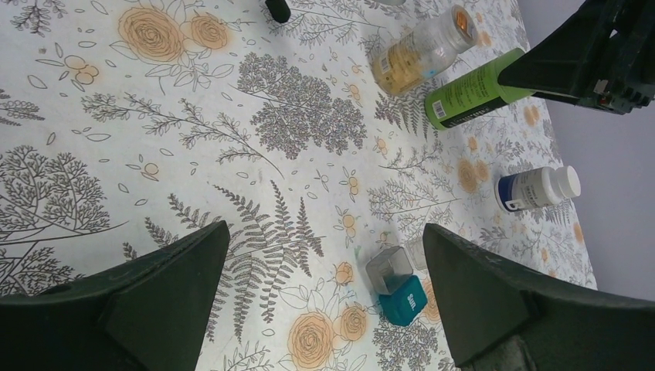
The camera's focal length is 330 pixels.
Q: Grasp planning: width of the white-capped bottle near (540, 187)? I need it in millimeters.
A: 48
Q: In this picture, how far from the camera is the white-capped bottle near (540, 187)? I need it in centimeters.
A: 41.1
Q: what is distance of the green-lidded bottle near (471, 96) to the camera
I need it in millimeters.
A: 345
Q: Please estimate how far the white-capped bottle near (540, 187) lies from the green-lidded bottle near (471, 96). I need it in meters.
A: 0.162
